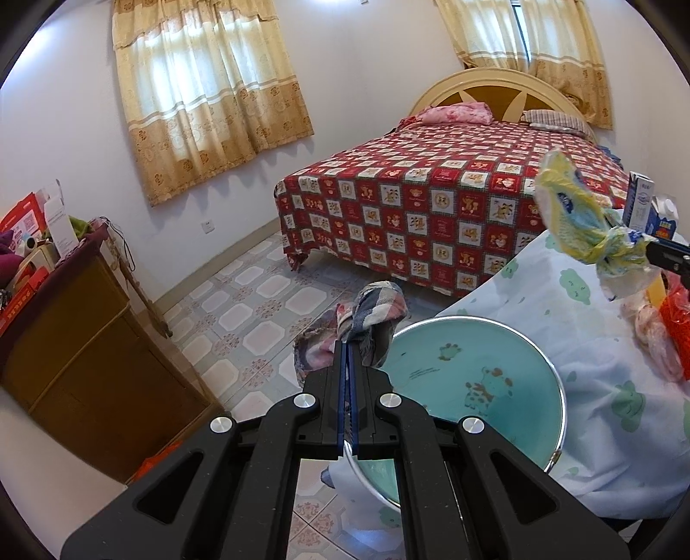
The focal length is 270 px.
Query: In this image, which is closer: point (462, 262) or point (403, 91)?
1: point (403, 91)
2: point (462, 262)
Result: 2
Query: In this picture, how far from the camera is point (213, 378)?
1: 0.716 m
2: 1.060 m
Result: 2
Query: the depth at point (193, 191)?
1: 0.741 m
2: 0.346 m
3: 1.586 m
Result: 3
